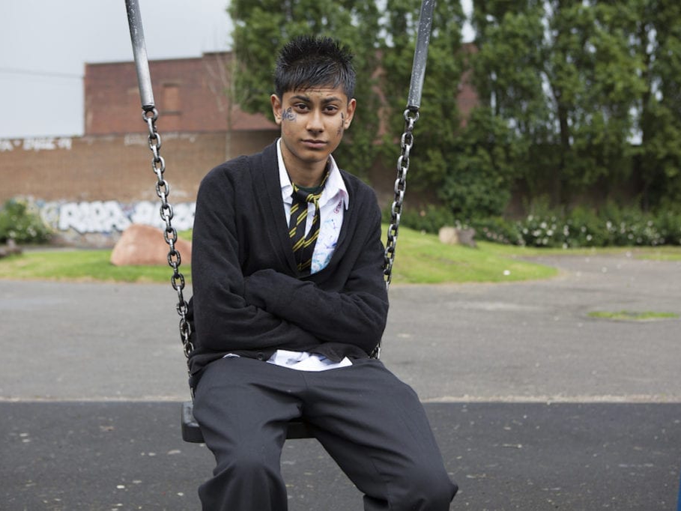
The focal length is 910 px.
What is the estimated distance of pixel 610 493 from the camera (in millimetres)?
3927

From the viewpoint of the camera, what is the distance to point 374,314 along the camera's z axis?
278 cm

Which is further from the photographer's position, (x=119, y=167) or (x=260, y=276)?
(x=119, y=167)

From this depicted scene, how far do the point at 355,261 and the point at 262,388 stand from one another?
0.55 metres

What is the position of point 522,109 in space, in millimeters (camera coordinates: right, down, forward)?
(6545, -5267, 32771)

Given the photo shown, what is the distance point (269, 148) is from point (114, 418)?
2920mm

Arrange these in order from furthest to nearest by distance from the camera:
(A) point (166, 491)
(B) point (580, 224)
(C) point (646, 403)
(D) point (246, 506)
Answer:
(B) point (580, 224), (C) point (646, 403), (A) point (166, 491), (D) point (246, 506)

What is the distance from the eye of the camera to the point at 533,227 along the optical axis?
30927mm

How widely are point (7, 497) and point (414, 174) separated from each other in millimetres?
30709

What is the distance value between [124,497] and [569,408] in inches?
116

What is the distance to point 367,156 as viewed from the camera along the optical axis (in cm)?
3332

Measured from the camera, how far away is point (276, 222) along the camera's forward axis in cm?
278

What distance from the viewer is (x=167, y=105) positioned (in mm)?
45465

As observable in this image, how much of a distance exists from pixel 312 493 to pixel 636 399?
9.38 ft

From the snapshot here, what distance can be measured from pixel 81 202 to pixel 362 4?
1355 cm

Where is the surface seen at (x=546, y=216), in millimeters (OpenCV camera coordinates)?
(7039, -1318, 31150)

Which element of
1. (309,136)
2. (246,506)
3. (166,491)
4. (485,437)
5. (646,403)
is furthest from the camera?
(646,403)

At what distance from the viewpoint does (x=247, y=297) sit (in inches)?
106

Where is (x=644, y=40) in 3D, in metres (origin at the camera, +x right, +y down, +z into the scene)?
(10.93, -7.71, 32.77)

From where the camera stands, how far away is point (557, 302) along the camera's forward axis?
495 inches

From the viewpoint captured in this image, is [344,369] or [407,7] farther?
[407,7]

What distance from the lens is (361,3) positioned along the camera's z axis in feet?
108

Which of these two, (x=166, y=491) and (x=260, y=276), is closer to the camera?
(x=260, y=276)
